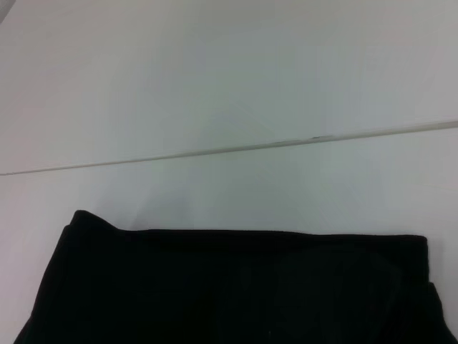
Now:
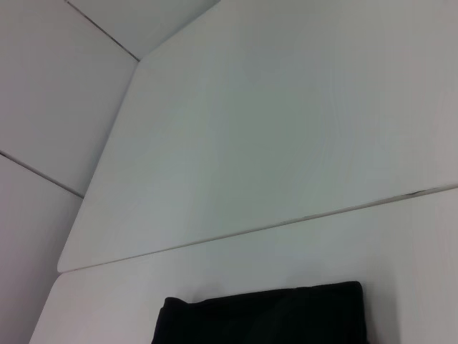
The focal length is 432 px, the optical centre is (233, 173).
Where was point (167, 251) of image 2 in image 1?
[82, 168]
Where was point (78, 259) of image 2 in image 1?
out of view
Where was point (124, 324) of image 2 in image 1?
out of view
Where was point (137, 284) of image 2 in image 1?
[27, 208]
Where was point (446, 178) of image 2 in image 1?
out of view
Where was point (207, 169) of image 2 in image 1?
[155, 66]
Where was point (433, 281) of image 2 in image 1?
out of view
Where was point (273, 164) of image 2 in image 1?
[262, 66]
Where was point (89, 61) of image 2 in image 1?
out of view
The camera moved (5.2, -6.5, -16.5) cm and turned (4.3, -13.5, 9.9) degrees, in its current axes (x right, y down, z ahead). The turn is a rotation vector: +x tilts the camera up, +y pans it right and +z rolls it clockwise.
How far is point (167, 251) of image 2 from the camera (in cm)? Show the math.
In image 1: (82, 168)
Lens distortion: small
Corrected for the turn = (82, 168) rotated by (-4.3, 13.5, -9.9) degrees = (193, 216)
Shift in y = 216 − 251 = -35 px
Pixels from centre = 216 − 173 = 43 px
Depth = (focal length × move down − pixels from centre × move ahead) / shift = (432 × (-6.5) − 43 × (-16.5)) / (-35) = (-2808 − (-709.5)) / (-35) = -2098.5 / (-35) = 60.0 cm
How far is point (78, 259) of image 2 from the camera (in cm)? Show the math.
In image 1: out of view, so can't triangulate
Depth by eye ≈ 78.5 cm
